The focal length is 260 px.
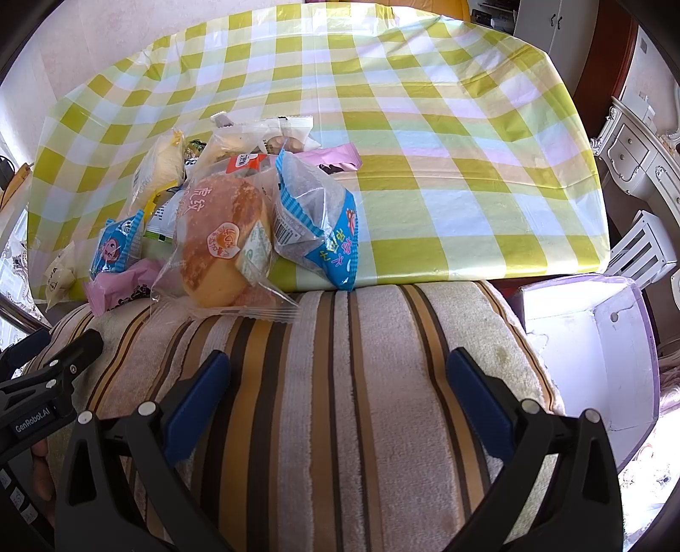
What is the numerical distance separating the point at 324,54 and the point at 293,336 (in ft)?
1.824

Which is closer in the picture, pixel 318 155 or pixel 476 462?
pixel 476 462

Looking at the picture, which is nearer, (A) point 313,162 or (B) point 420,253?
(B) point 420,253

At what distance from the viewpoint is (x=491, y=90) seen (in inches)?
11.48

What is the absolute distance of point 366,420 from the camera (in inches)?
3.38

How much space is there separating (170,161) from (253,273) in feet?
0.539

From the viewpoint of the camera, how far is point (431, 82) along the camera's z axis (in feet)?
1.111

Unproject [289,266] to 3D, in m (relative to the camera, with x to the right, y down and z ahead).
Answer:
(-0.036, -0.010, 0.187)

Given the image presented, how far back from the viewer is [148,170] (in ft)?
0.590

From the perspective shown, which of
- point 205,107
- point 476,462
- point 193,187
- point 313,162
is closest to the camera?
point 476,462

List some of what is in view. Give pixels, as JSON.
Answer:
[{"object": "clear bag", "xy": [221, 241]}, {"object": "white box", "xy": [596, 339]}]

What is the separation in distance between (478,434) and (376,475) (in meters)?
0.038

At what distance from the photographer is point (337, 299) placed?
0.150 meters

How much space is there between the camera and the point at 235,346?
0.116m

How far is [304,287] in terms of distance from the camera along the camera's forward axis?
18.3cm

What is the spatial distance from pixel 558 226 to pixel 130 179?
54.2cm

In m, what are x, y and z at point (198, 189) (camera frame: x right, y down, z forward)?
(-0.087, -0.056, 0.138)

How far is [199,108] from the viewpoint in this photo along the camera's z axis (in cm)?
34.2
